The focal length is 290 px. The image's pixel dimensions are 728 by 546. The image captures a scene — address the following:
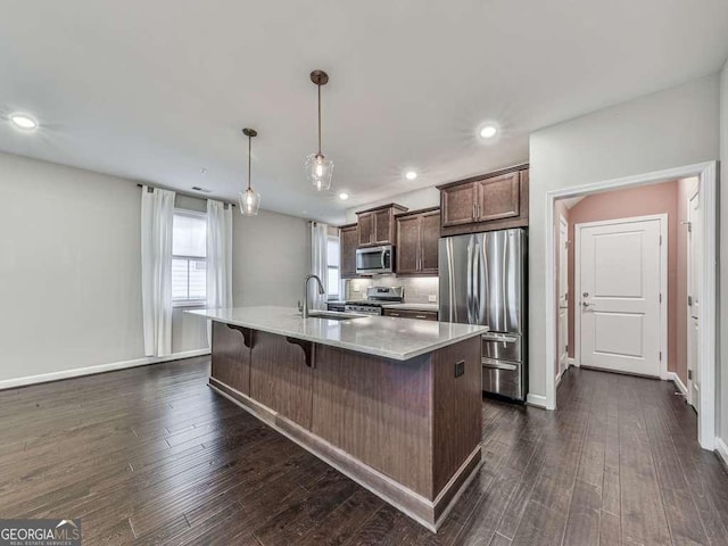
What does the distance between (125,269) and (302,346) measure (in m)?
3.67

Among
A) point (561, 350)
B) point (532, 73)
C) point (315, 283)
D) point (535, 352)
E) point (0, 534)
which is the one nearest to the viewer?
point (0, 534)

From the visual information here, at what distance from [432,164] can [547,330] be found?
2366 mm

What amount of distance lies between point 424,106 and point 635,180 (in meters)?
1.86

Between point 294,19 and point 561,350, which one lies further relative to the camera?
point 561,350

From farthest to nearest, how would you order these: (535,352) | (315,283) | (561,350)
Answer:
(315,283), (561,350), (535,352)

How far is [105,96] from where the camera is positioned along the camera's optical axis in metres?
2.39

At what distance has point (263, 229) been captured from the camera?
5.97 meters

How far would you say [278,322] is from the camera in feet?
7.71

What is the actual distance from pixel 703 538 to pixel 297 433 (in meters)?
2.34

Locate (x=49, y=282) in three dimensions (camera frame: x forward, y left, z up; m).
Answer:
(3.69, 3.94, -0.12)

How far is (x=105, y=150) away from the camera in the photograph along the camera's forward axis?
3393 millimetres

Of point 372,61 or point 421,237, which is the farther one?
point 421,237

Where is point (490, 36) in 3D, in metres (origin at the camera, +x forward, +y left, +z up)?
(1.83, -0.79, 1.47)

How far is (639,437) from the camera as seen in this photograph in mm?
2340

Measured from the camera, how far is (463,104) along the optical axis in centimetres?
252

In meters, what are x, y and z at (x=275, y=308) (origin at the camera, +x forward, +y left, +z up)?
(3.53, 1.06, -0.43)

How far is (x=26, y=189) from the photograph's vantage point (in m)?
3.58

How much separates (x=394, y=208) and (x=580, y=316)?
3240 mm

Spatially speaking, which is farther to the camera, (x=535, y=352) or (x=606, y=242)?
(x=606, y=242)

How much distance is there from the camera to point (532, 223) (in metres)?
3.01

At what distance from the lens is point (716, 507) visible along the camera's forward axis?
63.4 inches

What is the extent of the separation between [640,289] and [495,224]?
2.37 meters
